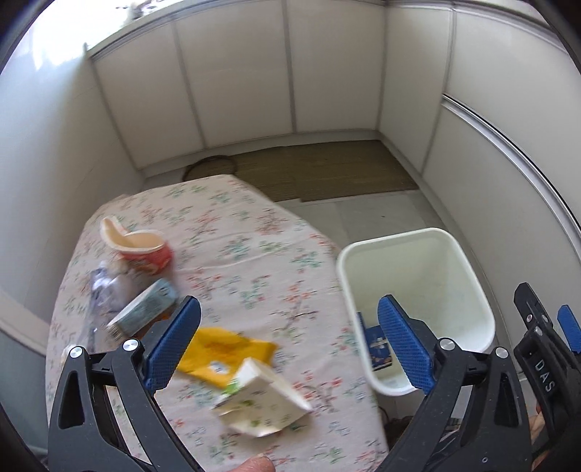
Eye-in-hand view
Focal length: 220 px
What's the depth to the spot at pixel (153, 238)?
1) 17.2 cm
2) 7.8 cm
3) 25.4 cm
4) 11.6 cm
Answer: 3
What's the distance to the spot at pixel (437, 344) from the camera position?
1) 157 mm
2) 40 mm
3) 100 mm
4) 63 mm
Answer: 4
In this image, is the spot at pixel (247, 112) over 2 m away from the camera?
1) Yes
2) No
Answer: 2
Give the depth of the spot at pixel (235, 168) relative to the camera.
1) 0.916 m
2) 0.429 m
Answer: 1
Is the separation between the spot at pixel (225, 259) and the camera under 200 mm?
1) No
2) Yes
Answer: 1
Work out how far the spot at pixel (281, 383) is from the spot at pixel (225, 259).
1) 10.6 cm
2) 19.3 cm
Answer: 2
